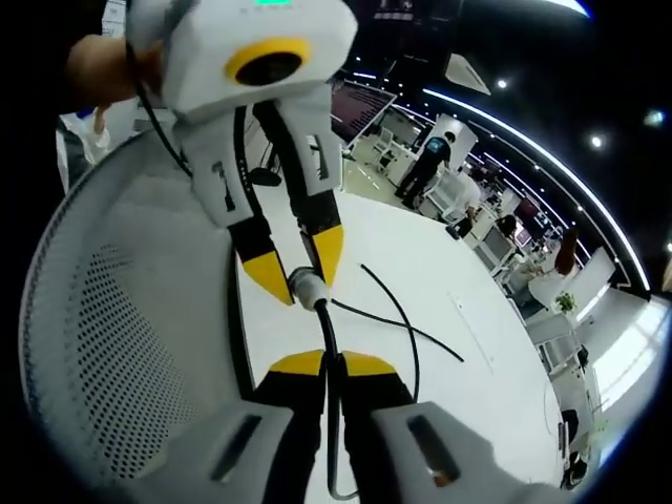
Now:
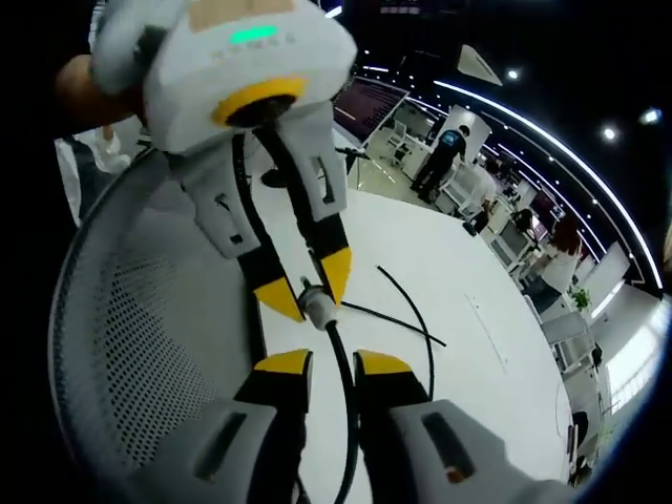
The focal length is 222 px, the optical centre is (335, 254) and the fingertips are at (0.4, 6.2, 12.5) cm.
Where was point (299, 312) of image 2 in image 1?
[288, 293]
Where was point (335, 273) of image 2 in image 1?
[326, 251]
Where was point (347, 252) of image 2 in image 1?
[339, 230]
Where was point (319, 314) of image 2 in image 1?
[309, 292]
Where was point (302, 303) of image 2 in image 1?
[292, 284]
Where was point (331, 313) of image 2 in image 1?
[320, 291]
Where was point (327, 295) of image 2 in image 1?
[317, 276]
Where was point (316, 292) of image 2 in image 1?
[306, 272]
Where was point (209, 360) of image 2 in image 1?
[189, 358]
